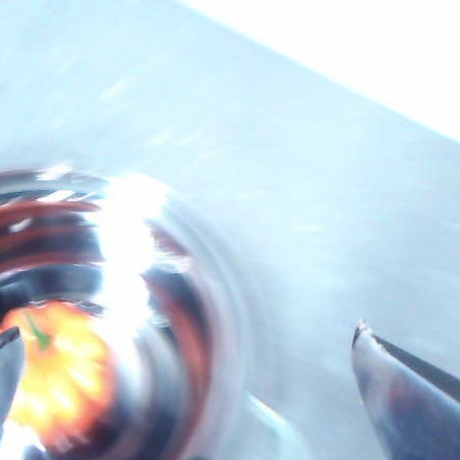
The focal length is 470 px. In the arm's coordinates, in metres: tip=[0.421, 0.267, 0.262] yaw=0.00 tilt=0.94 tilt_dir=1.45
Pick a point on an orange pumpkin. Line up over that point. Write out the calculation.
Orange pumpkin: pixel (61, 366)
Spot straight below the gripper: (135, 454)
Gap right in the picture ≈ -0.049 m
Gap up in the picture ≈ 0.037 m
Picture right, in the arm's axes = (cos(yaw), sin(yaw)) = (cos(0.00), sin(0.00)) = (1.000, 0.000)
Picture up, in the arm's axes = (-sin(yaw), cos(yaw)) = (0.000, 1.000)
Move = gap right * picture right + gap up * picture up = -0.049 * (1.000, 0.000) + 0.037 * (0.000, 1.000) = (-0.049, 0.037) m
New position = tip + move = (0.421, 0.267) + (-0.049, 0.037) = (0.372, 0.304) m
Length of the move = sqrt((-0.049)^2 + 0.037^2) = 0.061 m
Already lined up (within 0.02 m)? 0.061 >= 0.02, so no
